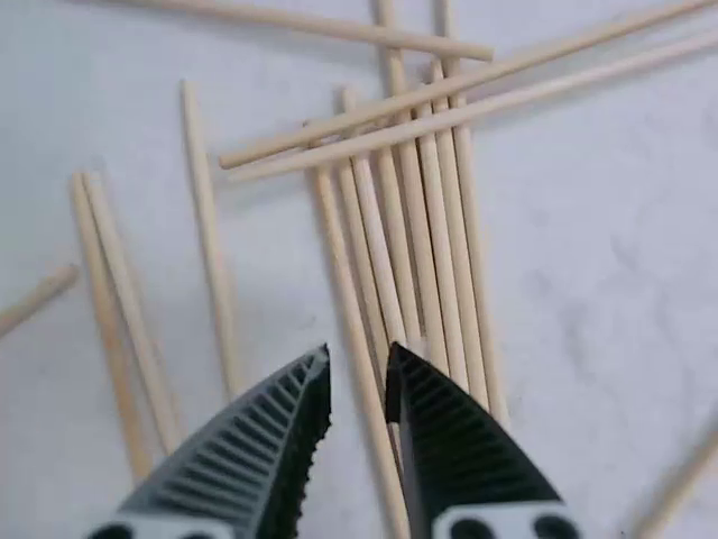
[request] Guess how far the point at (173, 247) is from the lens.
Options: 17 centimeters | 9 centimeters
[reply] 17 centimeters
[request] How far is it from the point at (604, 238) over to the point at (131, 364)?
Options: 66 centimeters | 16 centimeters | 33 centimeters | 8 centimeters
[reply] 16 centimeters
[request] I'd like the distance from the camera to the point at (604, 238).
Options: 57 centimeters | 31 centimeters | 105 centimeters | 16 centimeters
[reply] 16 centimeters
